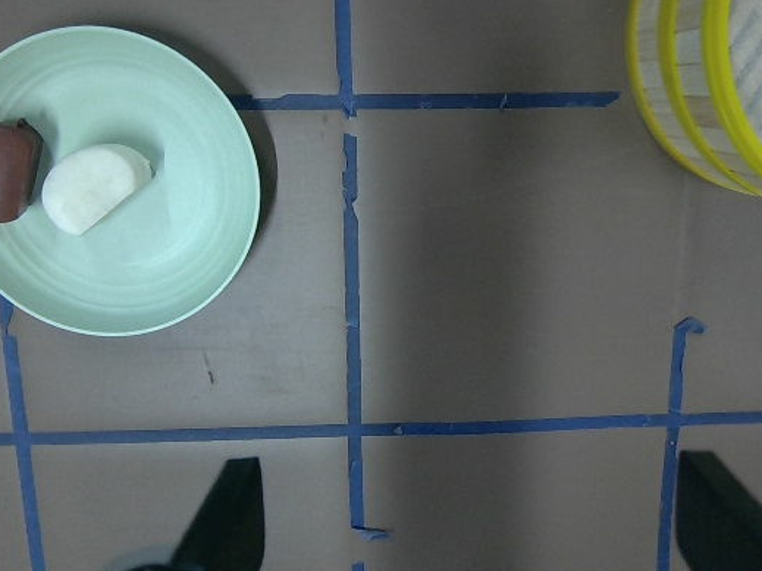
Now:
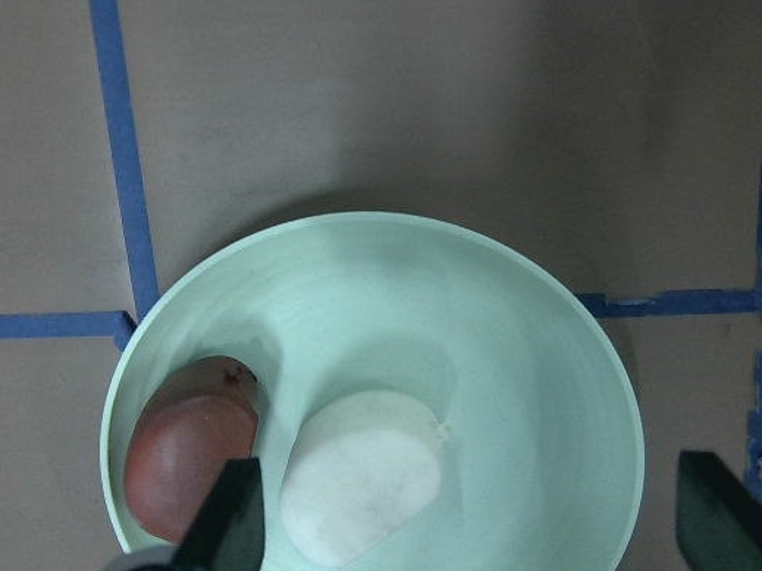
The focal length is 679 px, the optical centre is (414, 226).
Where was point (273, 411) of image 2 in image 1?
[53, 157]
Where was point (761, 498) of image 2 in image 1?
[355, 229]
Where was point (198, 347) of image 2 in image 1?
[8, 116]
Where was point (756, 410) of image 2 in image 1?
[347, 171]
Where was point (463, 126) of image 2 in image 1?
out of view
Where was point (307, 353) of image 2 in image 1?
[74, 123]
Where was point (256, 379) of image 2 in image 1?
[41, 137]
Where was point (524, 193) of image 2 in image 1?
[201, 31]
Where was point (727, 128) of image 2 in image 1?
out of view
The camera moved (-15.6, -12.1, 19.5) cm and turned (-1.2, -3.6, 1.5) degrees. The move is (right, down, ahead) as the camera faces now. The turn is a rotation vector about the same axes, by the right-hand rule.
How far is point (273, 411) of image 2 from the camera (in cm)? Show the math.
Same point in image 1: (53, 157)
Lens distortion: small
Corrected for the turn = (53, 157) rotated by (1.2, 3.6, -1.5) degrees = (104, 154)
Shift in y = 154 - 411 = -257 px
Pixels from centre = 154 - 226 = -72 px
Depth = (focal length * move down - pixels from centre * move ahead) / shift = (679 * (-12.1) - (-72) * 19.5) / (-257) = (-8215.9 - (-1404)) / (-257) = -6811.9 / (-257) = 26.5 cm
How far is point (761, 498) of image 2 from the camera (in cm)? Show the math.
Same point in image 1: (355, 229)
Lens distortion: small
Corrected for the turn = (355, 229) rotated by (1.2, 3.6, -1.5) degrees = (398, 216)
Shift in x = 398 - 761 = -363 px
Pixels from centre = 398 - 414 = -16 px
Depth = (focal length * move right - pixels from centre * move ahead) / shift = (679 * (-15.6) - (-16) * 19.5) / (-363) = (-10592.4 - (-312)) / (-363) = -10280.4 / (-363) = 28.3 cm
